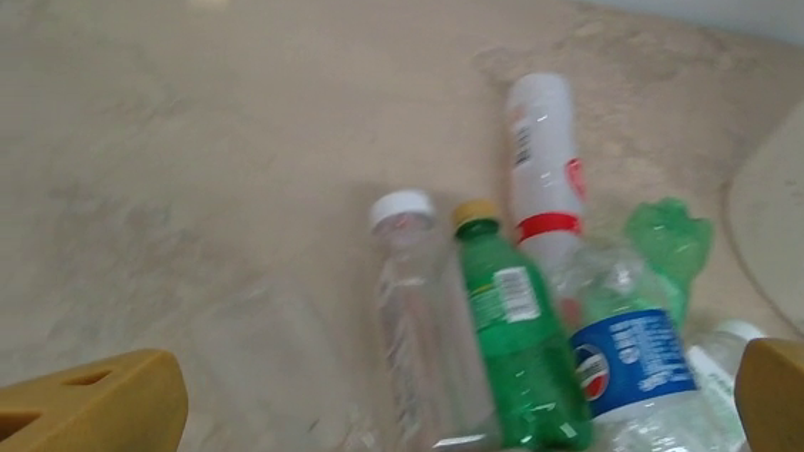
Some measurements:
[request] Do you disagree or agree: the gripper isn't to the right of the green bottle at (543, 411) in the wrist camera image.
[reply] Agree
[request] Taking image rows numbered from the bottom, is the row of the green bottle at (543, 411) minus the row of the barcode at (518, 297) positive or negative?
[reply] Negative
[request] Which side edge of the image is the white bottle at (546, 173) not close to, left or right?
[reply] Left
